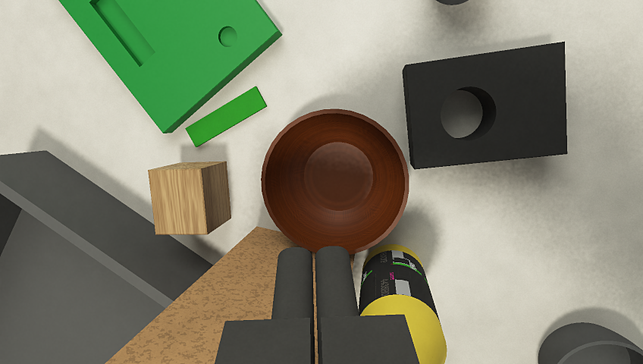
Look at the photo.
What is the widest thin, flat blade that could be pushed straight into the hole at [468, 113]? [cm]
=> 3.6
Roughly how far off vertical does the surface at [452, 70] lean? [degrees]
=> 90
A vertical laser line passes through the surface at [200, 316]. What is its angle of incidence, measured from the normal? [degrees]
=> 90
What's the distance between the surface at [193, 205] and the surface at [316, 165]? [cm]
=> 9.9
